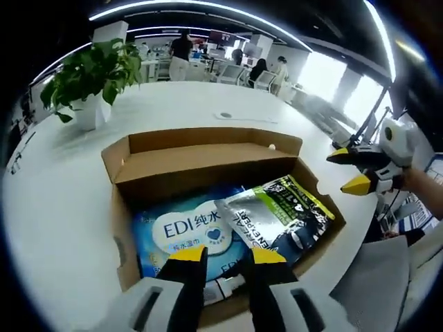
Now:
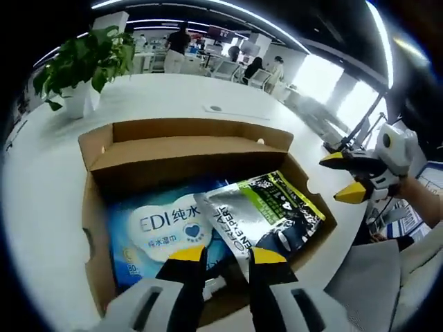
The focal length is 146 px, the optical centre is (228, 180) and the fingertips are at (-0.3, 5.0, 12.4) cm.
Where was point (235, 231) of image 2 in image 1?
[253, 233]
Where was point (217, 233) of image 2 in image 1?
[237, 235]
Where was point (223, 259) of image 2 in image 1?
[243, 258]
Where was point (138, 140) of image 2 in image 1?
[154, 150]
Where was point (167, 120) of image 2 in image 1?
[182, 130]
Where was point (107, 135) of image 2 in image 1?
[125, 147]
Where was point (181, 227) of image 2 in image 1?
[203, 232]
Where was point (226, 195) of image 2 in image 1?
[243, 200]
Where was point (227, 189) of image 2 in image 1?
[244, 194]
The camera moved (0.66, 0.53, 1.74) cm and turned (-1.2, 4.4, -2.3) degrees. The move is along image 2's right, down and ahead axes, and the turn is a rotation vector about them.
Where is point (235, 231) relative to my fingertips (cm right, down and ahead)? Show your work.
Same point in image 1: (253, 233)
Lens distortion: small
With the camera's turn undone = (253, 233) rotated by (1.2, -4.4, 2.3) degrees = (239, 230)
Disparity in x = 239 - 235 = 4 px, too small to triangulate
Estimated depth: about 14.4 cm
Right of the camera: about 0.8 cm
Down from the camera: about 5.3 cm
From the fingertips = (right, down, depth) - fingertips = (0.8, 5.3, 14.4) - (-0.3, 5.0, 12.4) = (1.1, 0.3, 2.0) cm
Between the fingers? no
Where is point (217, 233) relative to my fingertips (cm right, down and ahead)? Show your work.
Same point in image 1: (237, 235)
Lens distortion: small
With the camera's turn undone = (237, 235) rotated by (1.2, -4.4, 2.3) degrees = (224, 232)
Disparity in x = 224 - 217 = 7 px, too small to triangulate
Estimated depth: about 16.1 cm
Right of the camera: about -1.3 cm
Down from the camera: about 6.1 cm
From the fingertips = (right, down, depth) - fingertips = (-1.3, 6.1, 16.1) - (-0.3, 5.0, 12.4) = (-1.0, 1.1, 3.7) cm
Between the fingers? no
